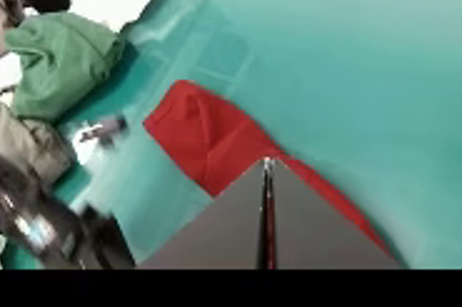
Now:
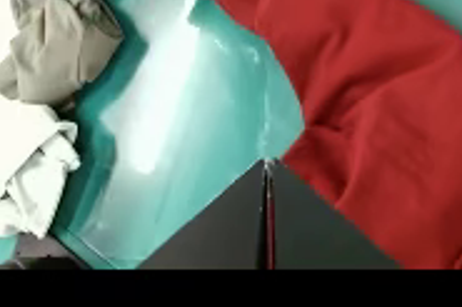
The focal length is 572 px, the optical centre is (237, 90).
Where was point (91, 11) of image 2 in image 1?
[45, 138]
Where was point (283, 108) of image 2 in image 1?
hidden
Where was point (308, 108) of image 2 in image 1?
hidden
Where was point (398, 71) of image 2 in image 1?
hidden
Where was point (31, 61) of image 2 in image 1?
out of view
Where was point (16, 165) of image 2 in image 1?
out of view
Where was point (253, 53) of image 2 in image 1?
[192, 200]
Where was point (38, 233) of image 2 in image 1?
out of view
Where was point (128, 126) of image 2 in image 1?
hidden
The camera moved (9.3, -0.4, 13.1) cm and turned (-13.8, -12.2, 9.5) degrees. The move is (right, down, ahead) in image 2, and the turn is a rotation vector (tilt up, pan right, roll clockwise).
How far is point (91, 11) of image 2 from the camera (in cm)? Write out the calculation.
Match in image 1: (45, 138)
Lens distortion: small
With the camera's turn undone = (45, 138) rotated by (13.8, 12.2, -9.5) degrees = (172, 21)
Shift in x = 172 - 91 = 81 px
Pixels from centre = 172 - 237 = -65 px
Depth = (focal length · move right - pixels from centre · move ahead) / shift = (572 · 9.3 - (-65) · 13.1) / 81 = (5319.6 - (-851.5)) / 81 = 6171.1 / 81 = 76.2 cm
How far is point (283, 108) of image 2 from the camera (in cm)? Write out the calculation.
Match in image 1: hidden, so can't triangulate
Depth ≈ 56.4 cm
